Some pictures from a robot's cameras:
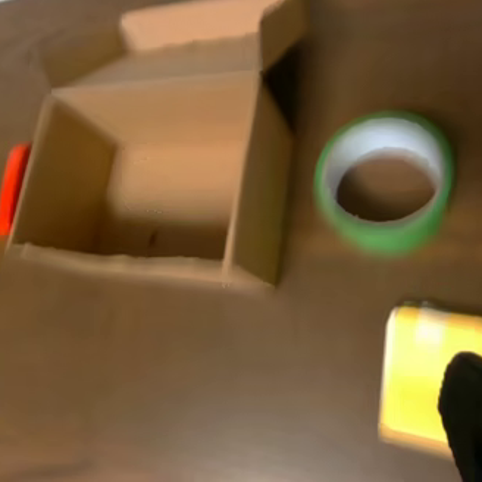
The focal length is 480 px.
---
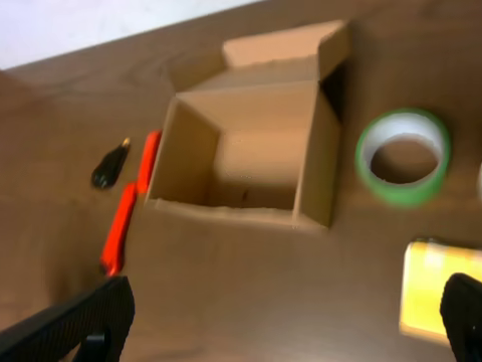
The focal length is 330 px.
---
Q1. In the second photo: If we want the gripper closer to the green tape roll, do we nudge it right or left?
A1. right

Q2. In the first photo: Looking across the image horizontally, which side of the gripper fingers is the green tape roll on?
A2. right

